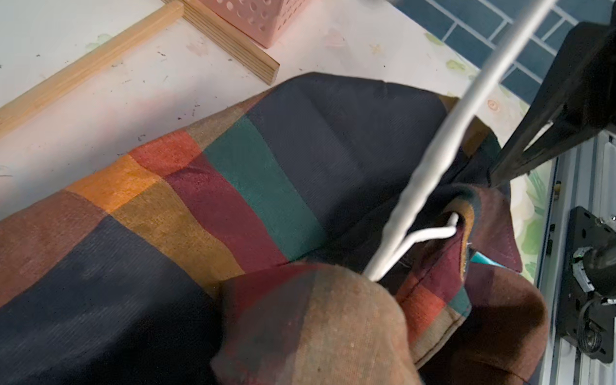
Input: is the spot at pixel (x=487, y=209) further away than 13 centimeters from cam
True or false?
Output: true
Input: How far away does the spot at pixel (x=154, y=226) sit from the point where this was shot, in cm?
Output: approx. 13.7 centimeters
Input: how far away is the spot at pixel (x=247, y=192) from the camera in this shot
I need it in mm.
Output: approx. 176 millimeters
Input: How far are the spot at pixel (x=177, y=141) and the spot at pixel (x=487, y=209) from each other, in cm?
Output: approx. 16.2 centimeters
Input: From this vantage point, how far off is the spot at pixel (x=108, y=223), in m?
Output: approx. 0.127 meters
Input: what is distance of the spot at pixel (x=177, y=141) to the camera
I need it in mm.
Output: approx. 167 millimeters
